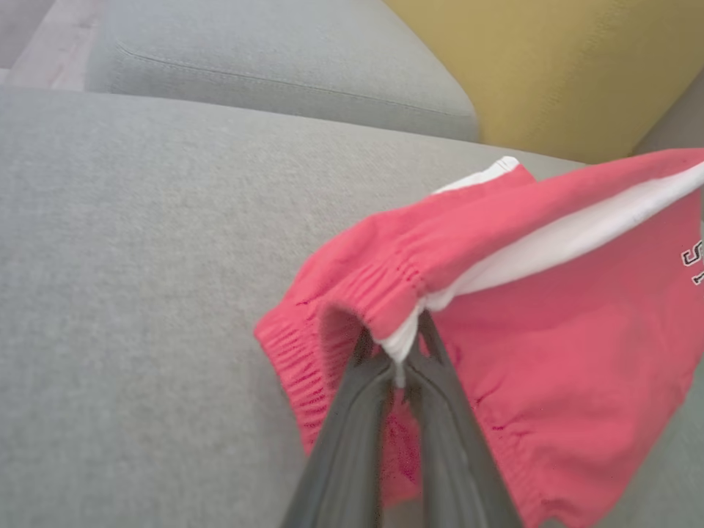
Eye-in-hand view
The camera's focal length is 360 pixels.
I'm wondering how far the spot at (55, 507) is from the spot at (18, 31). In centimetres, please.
140.6 cm

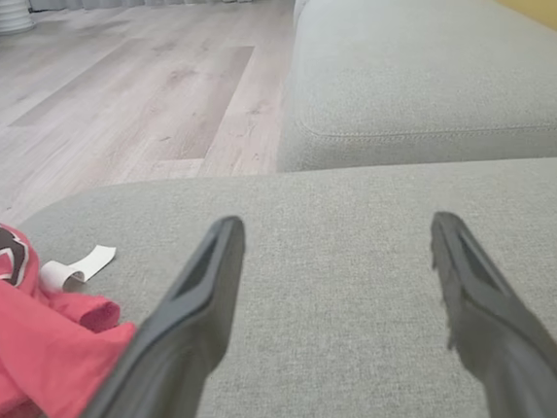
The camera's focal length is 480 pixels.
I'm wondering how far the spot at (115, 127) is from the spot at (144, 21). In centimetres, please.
184.1 cm

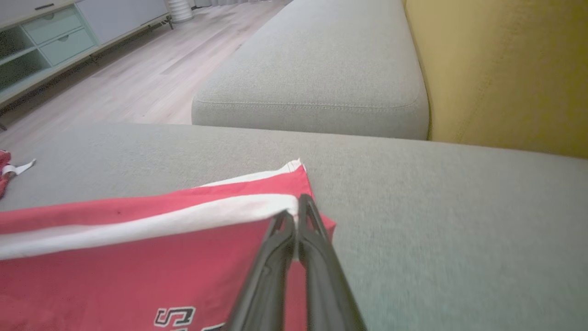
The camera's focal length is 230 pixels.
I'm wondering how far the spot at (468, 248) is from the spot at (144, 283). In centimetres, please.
27.1 cm

